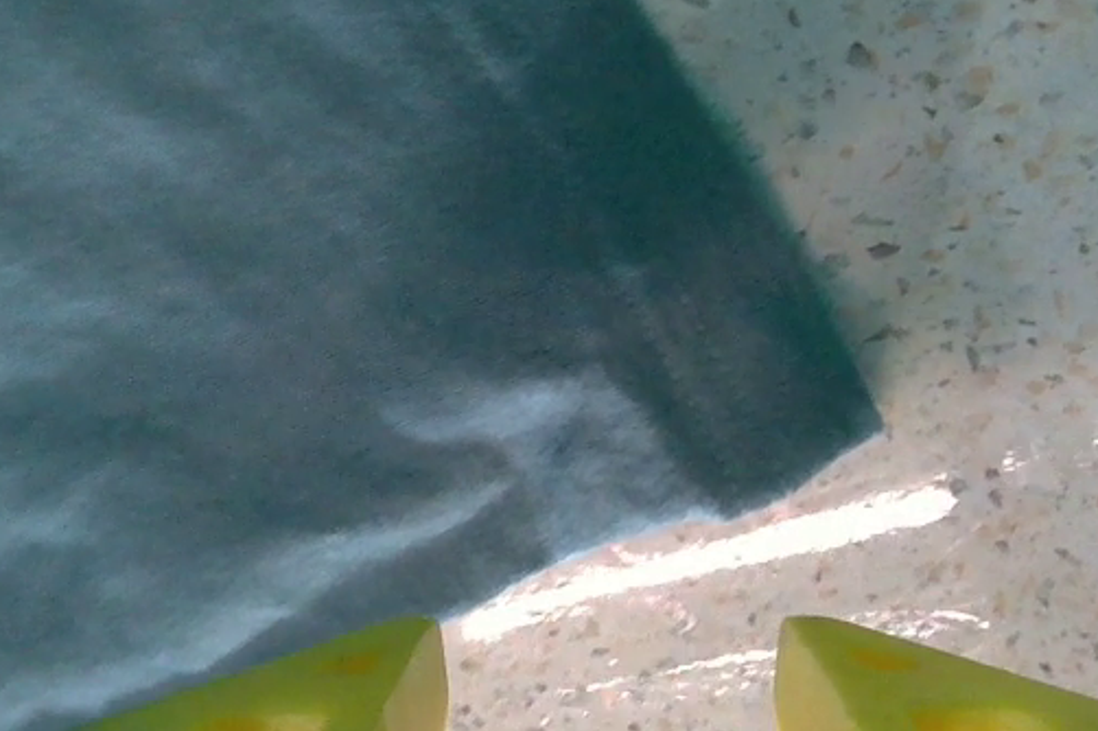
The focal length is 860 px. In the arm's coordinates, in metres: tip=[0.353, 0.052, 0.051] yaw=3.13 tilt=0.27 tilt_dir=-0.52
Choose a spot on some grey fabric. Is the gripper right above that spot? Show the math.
Grey fabric: pixel (342, 279)
Going straight down, the gripper lands at: (670, 484)
Error right in the image ≈ -0.051 m
Error up in the image ≈ 0.029 m
Image right, in the arm's axes = (cos(yaw), sin(yaw)) = (cos(3.13), sin(3.13)) = (-1.000, 0.012)
Image up, in the arm's axes = (-sin(yaw), cos(yaw)) = (-0.012, -1.000)
Move = error right × image right + error up × image up = -0.051 × (-1.000, 0.012) + 0.029 × (-0.012, -1.000) = (0.051, -0.030) m
Target = tip + move = (0.353, 0.052) + (0.051, -0.030) = (0.404, 0.022) m
Distance to move = √(0.051² + (-0.030)²) = 0.059 m
Lined up (within 0.02 m)? 0.059 ≥ 0.02, so no
